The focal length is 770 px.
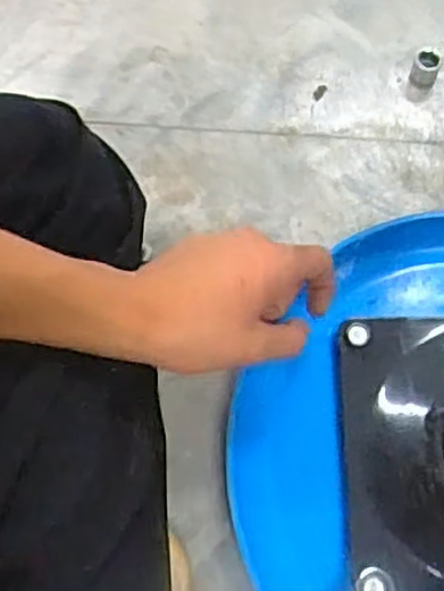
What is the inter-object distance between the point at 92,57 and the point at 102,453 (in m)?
0.314

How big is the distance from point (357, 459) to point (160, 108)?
278mm

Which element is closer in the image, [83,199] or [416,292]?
[83,199]

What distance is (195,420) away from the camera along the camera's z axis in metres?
0.487

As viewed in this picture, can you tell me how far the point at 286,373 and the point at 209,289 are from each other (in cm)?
12.1

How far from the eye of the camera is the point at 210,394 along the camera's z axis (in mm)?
487

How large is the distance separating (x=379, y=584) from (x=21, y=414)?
0.712 feet

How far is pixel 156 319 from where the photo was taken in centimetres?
37.1

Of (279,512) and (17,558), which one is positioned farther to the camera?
(279,512)

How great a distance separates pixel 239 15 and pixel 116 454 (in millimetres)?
350

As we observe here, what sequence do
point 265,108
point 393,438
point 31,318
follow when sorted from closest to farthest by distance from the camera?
point 31,318, point 393,438, point 265,108

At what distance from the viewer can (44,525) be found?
358mm

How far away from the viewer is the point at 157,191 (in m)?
0.535

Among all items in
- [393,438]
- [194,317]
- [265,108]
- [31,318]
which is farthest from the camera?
[265,108]

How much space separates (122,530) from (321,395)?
150mm

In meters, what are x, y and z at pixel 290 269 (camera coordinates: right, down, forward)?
(0.036, -0.014, 0.405)

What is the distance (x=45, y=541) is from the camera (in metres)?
0.358

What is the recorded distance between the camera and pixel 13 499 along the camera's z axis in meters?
0.352

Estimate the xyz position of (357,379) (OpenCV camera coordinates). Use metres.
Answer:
(0.083, 0.051, 0.473)

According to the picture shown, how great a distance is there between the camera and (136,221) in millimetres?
451

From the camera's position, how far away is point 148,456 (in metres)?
0.419

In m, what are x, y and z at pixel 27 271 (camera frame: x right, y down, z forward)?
(-0.084, -0.011, 0.339)
